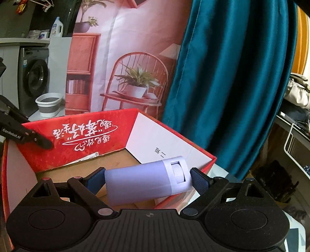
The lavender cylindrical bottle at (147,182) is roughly 0.03 m across.
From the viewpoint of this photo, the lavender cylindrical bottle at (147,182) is 0.12 m away.
